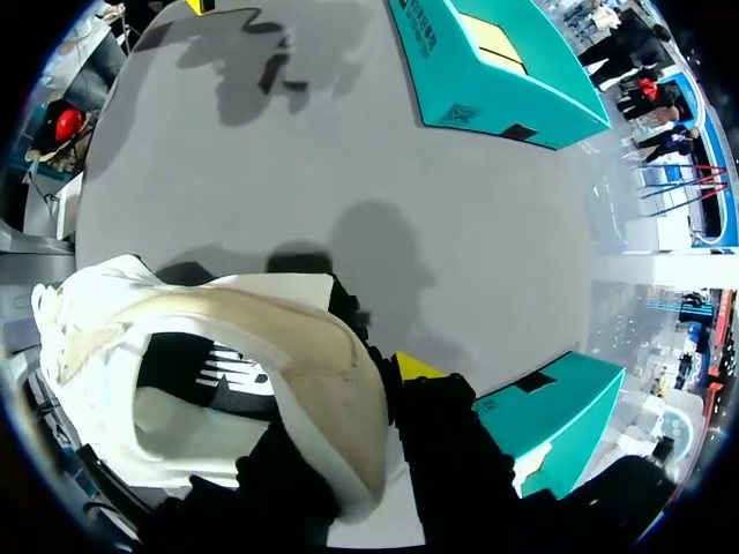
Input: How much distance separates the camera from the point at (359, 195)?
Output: 0.270 m
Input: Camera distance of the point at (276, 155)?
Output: 0.251 m
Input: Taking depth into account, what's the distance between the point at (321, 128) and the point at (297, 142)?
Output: 0.034 m
